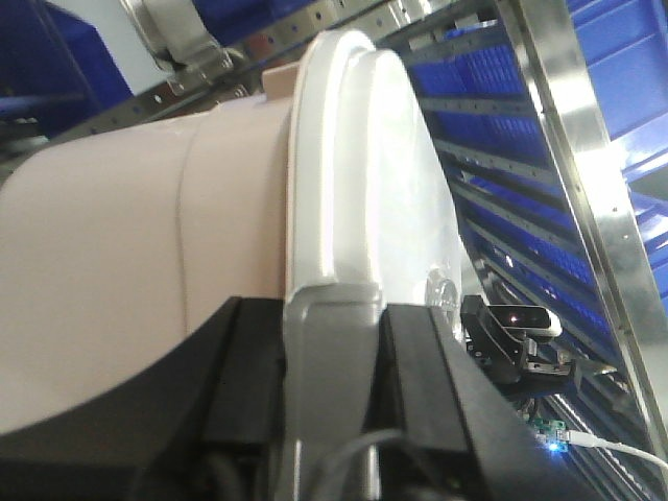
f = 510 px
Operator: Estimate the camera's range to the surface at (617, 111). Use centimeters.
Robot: about 84.7 cm
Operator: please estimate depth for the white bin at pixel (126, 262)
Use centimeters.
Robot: about 14.0 cm
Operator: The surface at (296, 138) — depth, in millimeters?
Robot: about 115 mm
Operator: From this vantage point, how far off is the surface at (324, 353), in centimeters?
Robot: about 9.8 cm
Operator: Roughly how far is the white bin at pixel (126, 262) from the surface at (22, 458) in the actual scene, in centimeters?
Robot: about 9.3 cm
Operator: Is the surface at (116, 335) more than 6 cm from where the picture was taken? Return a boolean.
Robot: true
